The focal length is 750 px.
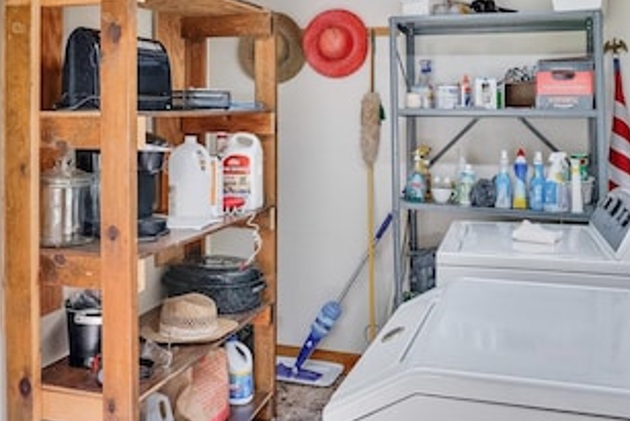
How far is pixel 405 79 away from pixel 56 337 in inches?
85.6

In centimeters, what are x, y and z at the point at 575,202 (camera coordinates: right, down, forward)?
(107, -4, 330)

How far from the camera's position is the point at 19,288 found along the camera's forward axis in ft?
6.71

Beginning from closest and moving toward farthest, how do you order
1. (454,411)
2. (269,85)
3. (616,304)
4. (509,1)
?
(454,411)
(616,304)
(269,85)
(509,1)

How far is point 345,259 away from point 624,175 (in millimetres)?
1373

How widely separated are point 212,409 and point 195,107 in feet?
3.72

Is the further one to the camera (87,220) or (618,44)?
(618,44)

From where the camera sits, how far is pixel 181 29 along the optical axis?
308 centimetres

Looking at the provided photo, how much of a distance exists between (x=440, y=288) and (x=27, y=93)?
49.1 inches

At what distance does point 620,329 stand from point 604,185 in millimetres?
1715

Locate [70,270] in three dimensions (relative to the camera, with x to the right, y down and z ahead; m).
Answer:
(-0.69, 0.17, 2.06)

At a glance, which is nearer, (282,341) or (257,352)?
(257,352)

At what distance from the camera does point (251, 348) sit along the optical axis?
3.31 meters

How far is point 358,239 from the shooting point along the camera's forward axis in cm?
402

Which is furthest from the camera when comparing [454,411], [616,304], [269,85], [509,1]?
[509,1]

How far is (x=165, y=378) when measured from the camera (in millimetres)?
2282

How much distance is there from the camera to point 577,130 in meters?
3.73

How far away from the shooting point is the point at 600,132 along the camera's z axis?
3241mm

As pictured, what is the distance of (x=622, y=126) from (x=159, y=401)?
2.45m

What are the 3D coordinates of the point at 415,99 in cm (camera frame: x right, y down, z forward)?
(45, -51, 348)

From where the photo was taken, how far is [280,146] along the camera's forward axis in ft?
13.4

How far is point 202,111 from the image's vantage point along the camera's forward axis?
8.33 ft

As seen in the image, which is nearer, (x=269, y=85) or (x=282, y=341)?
(x=269, y=85)
